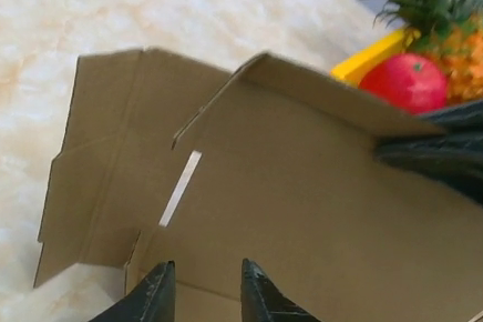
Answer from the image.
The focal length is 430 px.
Prompt: If every pixel's y were replaced by height minus y, which side would the cardboard @ (391,257) land on, left or right?
A. right
B. left
Response: A. right

Prompt: Would rotating the camera to the left push the yellow fruit tray @ (349,71) further from the centre of view?
A. no
B. yes
Response: B. yes

